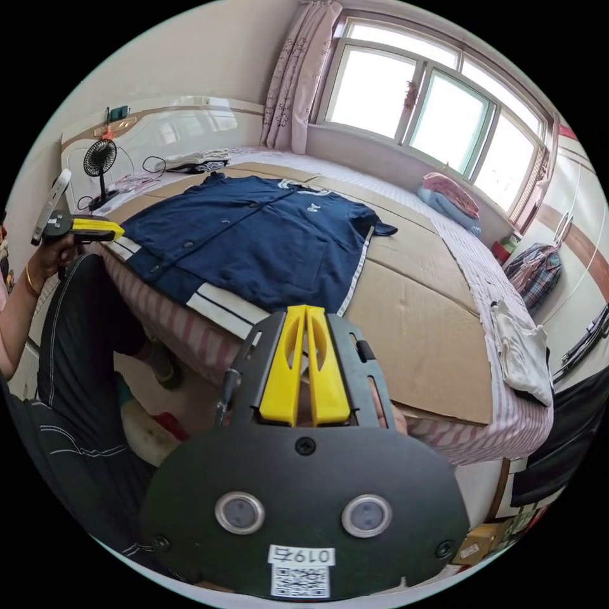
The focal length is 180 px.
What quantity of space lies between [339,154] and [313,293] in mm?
3963

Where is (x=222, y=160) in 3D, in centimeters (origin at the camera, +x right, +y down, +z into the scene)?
(-100.3, -178.1, 151.8)

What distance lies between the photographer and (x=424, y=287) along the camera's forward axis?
664 mm

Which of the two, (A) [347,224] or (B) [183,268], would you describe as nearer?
(B) [183,268]

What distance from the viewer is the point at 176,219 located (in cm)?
62.8

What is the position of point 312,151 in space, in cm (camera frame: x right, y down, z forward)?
(11.2, -330.9, 285.1)

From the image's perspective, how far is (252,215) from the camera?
729 mm

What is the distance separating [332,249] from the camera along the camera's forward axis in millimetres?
655

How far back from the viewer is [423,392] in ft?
1.264

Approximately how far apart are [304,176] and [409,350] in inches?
70.44

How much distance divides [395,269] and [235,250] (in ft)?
2.085

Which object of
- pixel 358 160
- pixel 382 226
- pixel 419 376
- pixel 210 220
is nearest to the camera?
pixel 419 376

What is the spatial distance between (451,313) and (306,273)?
0.615 m

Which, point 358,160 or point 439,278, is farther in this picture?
point 358,160

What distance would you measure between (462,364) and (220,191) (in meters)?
1.473

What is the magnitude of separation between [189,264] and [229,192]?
0.731 meters

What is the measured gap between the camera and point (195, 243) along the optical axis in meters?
0.546

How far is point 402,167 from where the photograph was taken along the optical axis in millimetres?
2637

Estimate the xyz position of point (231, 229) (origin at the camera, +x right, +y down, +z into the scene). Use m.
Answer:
(-0.302, -0.327, 0.637)

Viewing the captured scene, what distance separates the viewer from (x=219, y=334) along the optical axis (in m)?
0.399

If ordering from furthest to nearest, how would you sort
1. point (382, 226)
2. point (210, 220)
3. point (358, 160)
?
1. point (358, 160)
2. point (382, 226)
3. point (210, 220)

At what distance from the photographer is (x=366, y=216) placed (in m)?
0.808

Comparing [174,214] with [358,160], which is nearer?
[174,214]
